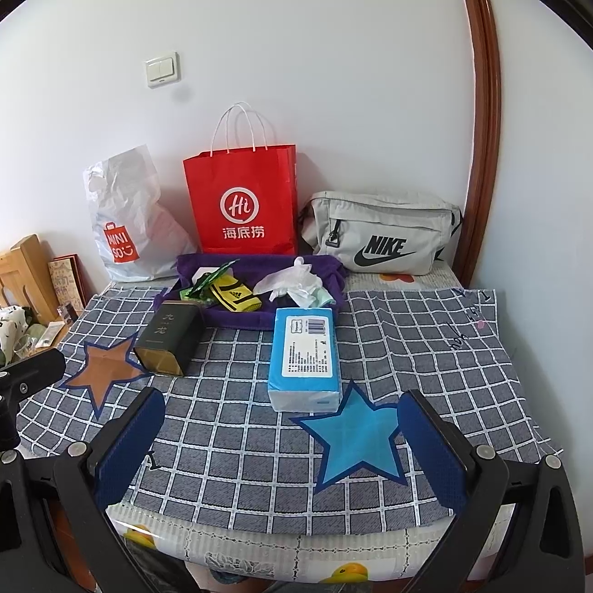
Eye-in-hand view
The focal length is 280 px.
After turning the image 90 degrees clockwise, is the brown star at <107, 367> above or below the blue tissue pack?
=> above
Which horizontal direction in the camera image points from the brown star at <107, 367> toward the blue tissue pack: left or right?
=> right
